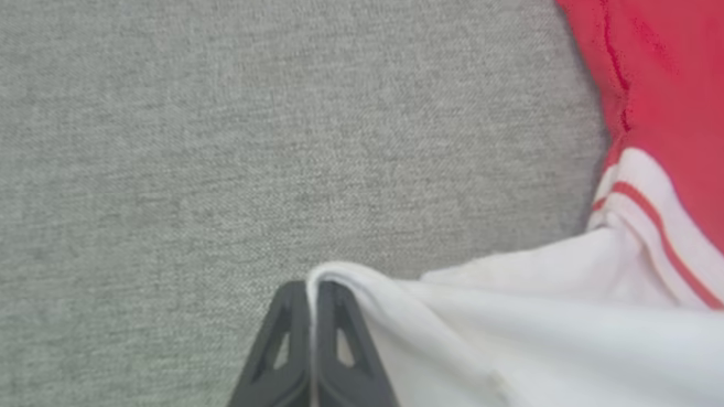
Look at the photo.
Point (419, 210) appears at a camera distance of 13.6 centimetres.
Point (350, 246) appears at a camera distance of 13.1 centimetres.
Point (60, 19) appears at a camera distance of 16.8 centimetres.
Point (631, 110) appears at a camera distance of 14.6 centimetres.
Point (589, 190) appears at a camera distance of 14.0 centimetres.
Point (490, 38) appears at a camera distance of 16.4 centimetres.
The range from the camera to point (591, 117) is 15.1 centimetres.
